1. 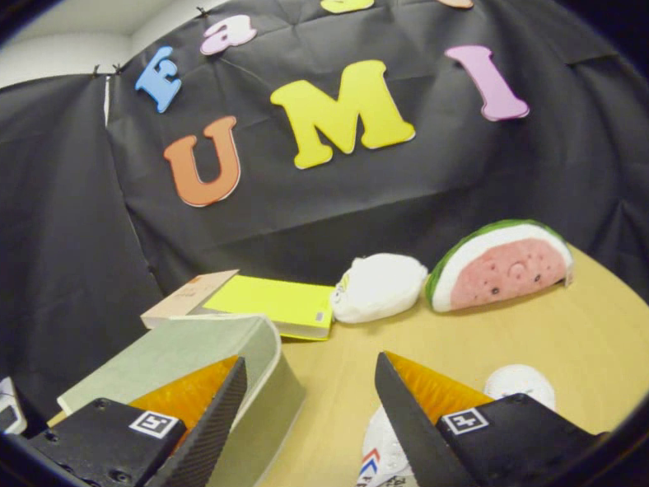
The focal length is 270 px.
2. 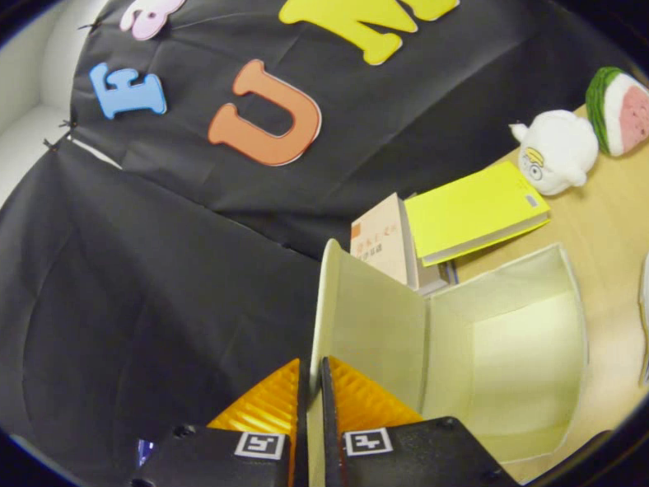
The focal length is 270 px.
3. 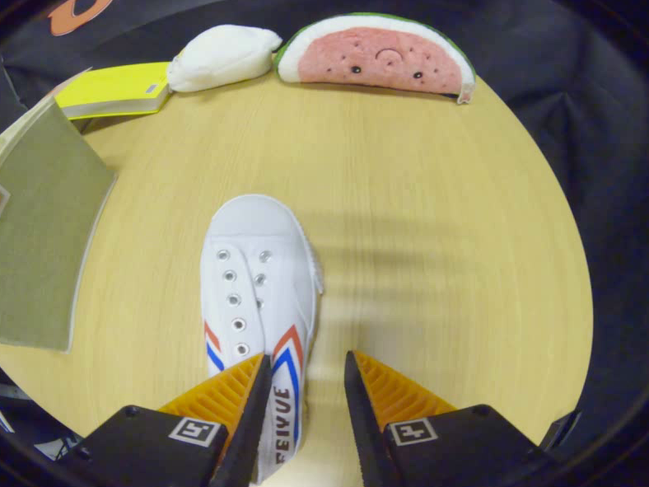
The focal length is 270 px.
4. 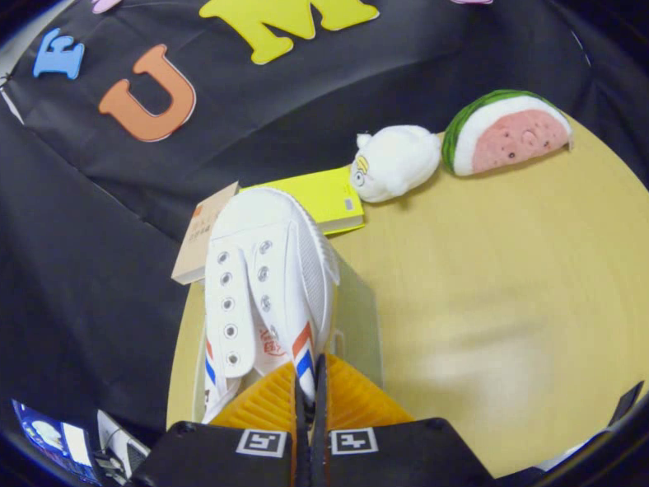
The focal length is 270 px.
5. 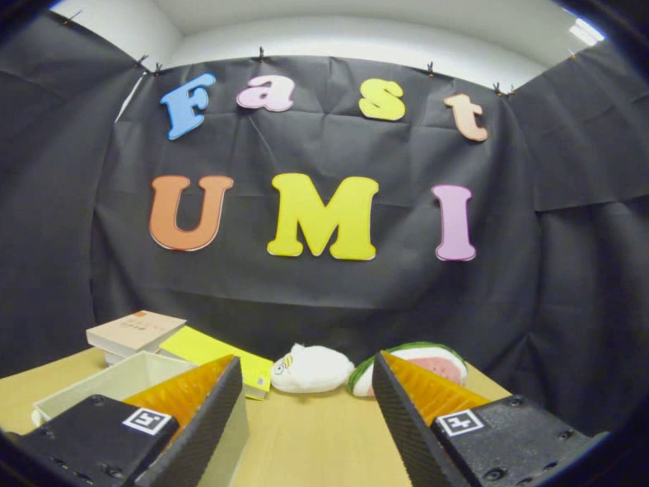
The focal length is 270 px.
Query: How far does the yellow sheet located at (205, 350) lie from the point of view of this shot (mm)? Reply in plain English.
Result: It's about 516 mm away.
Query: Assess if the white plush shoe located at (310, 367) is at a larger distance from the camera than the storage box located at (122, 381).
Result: Yes
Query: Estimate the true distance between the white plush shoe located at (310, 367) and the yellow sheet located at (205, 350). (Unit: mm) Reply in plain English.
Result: I get 245 mm.
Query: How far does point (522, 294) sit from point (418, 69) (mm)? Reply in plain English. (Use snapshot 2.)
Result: It's about 604 mm.
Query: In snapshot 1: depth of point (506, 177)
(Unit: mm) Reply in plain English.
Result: 603 mm, roughly.
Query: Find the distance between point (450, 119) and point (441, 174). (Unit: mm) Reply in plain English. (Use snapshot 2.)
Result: Just about 198 mm.
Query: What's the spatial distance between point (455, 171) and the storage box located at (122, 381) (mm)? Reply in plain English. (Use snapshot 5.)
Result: Straight line: 1182 mm.
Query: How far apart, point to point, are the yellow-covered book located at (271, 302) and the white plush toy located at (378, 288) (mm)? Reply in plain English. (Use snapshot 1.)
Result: roughly 210 mm
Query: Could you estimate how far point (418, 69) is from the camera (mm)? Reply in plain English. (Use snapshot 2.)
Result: About 483 mm.
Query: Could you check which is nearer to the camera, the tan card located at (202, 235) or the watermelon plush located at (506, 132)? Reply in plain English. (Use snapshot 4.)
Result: the watermelon plush
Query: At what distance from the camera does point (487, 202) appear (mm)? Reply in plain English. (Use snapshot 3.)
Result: Maybe 251 mm.
